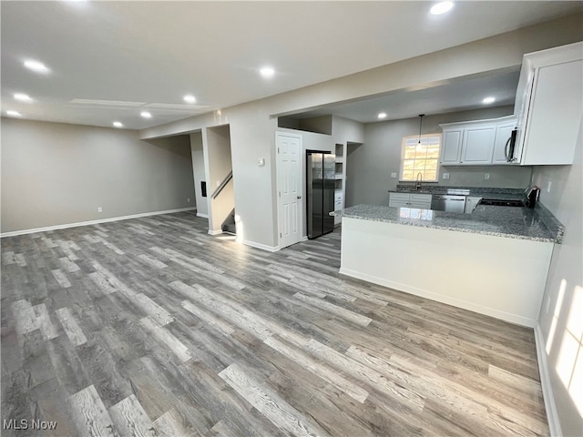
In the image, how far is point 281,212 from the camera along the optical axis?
461 cm

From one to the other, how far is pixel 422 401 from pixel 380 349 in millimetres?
485

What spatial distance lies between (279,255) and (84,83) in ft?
12.1

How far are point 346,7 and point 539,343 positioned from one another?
9.99ft

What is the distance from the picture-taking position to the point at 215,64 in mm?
2697

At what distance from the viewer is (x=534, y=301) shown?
7.47 feet

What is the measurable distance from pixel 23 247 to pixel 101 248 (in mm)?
1665

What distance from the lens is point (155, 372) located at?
188 centimetres

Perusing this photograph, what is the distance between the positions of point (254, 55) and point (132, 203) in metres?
6.87

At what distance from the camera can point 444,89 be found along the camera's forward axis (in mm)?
3775

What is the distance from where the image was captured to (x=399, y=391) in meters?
1.69

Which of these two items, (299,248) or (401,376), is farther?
(299,248)

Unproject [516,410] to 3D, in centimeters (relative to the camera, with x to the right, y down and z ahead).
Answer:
(143, 122, 155)

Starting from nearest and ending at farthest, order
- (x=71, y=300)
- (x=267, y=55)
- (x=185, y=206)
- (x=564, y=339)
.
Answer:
(x=564, y=339) → (x=267, y=55) → (x=71, y=300) → (x=185, y=206)

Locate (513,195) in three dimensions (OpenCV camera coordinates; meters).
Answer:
(4.44, -0.46, 4.87)

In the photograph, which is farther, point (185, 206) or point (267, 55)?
point (185, 206)

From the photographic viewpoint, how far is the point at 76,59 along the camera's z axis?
8.28 feet

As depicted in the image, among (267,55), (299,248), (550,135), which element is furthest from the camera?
(299,248)

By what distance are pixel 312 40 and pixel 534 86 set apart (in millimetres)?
1814

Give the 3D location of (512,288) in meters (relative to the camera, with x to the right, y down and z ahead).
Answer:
(2.13, 0.67, 2.35)

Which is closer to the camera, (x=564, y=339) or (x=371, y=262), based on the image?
(x=564, y=339)

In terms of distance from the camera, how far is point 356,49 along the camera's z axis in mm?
2381

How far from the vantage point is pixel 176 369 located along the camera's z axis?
1.92 meters
